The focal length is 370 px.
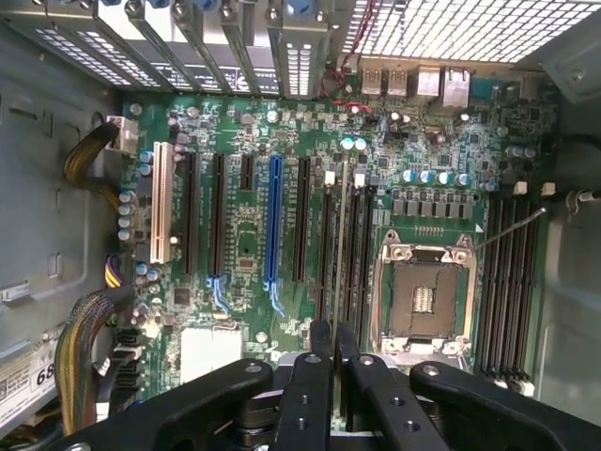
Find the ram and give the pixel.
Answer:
(339, 243)

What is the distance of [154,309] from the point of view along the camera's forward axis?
0.277 m

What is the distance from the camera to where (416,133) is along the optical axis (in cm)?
27.0

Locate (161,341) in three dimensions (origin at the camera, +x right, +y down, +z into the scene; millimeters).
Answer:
(-105, 84, 279)

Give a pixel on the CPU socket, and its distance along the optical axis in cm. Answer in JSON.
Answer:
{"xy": [423, 297], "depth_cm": 27.8}

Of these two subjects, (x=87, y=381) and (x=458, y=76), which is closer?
(x=87, y=381)

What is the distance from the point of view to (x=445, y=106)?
9.55 inches

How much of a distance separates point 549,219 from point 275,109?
221 mm

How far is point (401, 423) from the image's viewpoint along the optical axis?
3.03 inches

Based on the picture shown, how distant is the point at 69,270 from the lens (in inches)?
8.99

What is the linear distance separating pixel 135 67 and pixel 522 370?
1.130ft

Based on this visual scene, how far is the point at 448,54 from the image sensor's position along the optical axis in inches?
8.80

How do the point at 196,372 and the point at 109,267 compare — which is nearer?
the point at 109,267

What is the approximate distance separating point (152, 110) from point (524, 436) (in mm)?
276

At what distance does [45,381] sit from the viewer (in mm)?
214

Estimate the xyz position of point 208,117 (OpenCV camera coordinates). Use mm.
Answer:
(-66, -81, 268)

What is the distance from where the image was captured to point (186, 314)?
27.8cm

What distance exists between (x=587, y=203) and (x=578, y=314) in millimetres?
76
